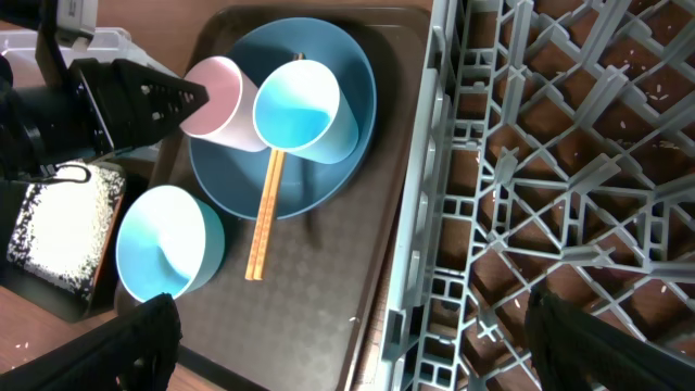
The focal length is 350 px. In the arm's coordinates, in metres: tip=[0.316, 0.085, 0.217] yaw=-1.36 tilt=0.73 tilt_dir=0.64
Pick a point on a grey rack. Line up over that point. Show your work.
Grey rack: pixel (580, 249)
Spot straight below the gripper: (436, 289)
Offset right in the image: about 0.101 m
Offset up in the image: about 0.029 m
Image right, in the arm's axes = (cos(yaw), sin(yaw)) = (cos(-1.36), sin(-1.36)) = (0.209, -0.978)
Image up, in the arm's axes = (-sin(yaw), cos(yaw)) = (0.978, 0.209)
Move = offset right * image right + offset up * image up = 0.101 * (0.209, -0.978) + 0.029 * (0.978, 0.209) = (0.049, -0.093) m
Goal = tip + move = (0.316, 0.085) + (0.049, -0.093) = (0.365, -0.008) m
Distance to move = sqrt(0.049^2 + (-0.093)^2) = 0.105 m
Already lined up (within 0.02 m)? 0.105 >= 0.02, so no
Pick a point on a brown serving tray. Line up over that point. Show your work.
Brown serving tray: pixel (278, 327)
Spot straight below the gripper: (436, 289)
Offset right in the image: about -0.154 m
Offset up in the image: about -0.039 m
Image right, in the arm's axes = (cos(yaw), sin(yaw)) = (cos(-1.36), sin(-1.36)) = (0.209, -0.978)
Image up, in the arm's axes = (-sin(yaw), cos(yaw)) = (0.978, 0.209)
Move = offset right * image right + offset up * image up = -0.154 * (0.209, -0.978) + (-0.039) * (0.978, 0.209) = (-0.070, 0.142) m
Goal = tip + move = (0.316, 0.085) + (-0.070, 0.142) = (0.246, 0.227) m
Distance to move = sqrt((-0.070)^2 + 0.142^2) = 0.158 m
Already lined up (within 0.02 m)? 0.158 >= 0.02, so no
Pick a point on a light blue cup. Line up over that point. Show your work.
Light blue cup: pixel (169, 244)
Spot straight below the gripper: (436, 289)
Offset right in the image: about -0.300 m
Offset up in the image: about 0.045 m
Image right, in the arm's axes = (cos(yaw), sin(yaw)) = (cos(-1.36), sin(-1.36)) = (0.209, -0.978)
Image up, in the arm's axes = (-sin(yaw), cos(yaw)) = (0.978, 0.209)
Move = offset right * image right + offset up * image up = -0.300 * (0.209, -0.978) + 0.045 * (0.978, 0.209) = (-0.019, 0.303) m
Goal = tip + move = (0.316, 0.085) + (-0.019, 0.303) = (0.297, 0.388) m
Distance to move = sqrt((-0.019)^2 + 0.303^2) = 0.304 m
Already lined up (within 0.02 m)? 0.304 >= 0.02, so no
